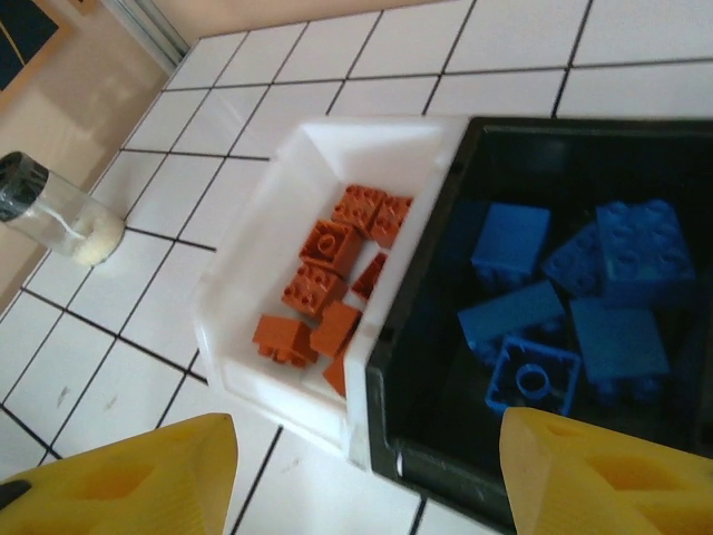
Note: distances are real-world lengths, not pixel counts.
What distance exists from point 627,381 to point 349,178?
0.693 ft

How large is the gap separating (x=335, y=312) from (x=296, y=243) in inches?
2.72

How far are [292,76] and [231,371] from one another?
1.101ft

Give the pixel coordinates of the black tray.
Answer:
(384, 414)

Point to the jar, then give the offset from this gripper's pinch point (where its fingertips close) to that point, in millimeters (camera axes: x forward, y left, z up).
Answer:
(50, 212), offset (305, 281, 89)

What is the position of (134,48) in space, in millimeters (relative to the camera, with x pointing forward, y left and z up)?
(615, 313, 316)

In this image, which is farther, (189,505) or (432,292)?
(432,292)

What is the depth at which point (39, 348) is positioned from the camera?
0.426 meters

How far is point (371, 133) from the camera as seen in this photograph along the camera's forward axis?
261 millimetres

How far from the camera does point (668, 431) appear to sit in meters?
0.174

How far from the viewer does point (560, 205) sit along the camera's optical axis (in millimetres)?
239

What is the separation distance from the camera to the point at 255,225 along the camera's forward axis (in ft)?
0.884

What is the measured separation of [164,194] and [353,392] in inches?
14.14

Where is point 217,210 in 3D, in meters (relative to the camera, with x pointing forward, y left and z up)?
(0.410, 0.129, 0.058)

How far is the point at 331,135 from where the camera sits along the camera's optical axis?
280 millimetres

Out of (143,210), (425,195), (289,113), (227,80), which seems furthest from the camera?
(227,80)

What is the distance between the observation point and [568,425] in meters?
0.079

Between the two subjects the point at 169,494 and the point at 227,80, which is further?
the point at 227,80

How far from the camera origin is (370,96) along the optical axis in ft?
1.293
